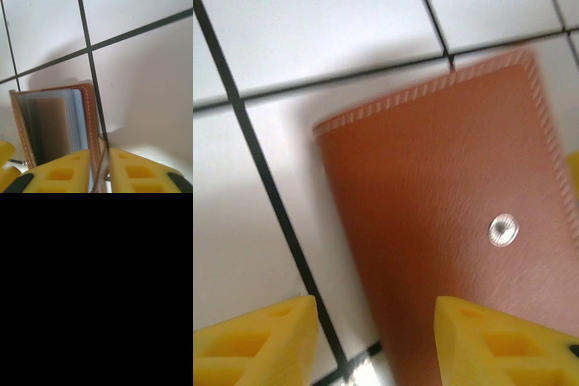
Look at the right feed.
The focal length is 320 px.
**Question:** what's the real distance point (411, 208) to the wallet at (437, 201)
[millimetres] Roughly is fine.
**Answer:** The distance is about 9 millimeters.

**Question:** From where this photo was taken, how far away is point (222, 284)? [millimetres] Roughly is fine.
**Answer:** 96 millimeters from the camera.

**Question:** Please determine how far apart point (197, 322) and point (463, 353) are. [millimetres] Roughly is fine.
**Answer:** Around 77 millimeters, point to point.

**Question:** Which is at a greater distance from the camera, point (401, 178) or point (463, 353)?
**Answer:** The farther one is point (401, 178).

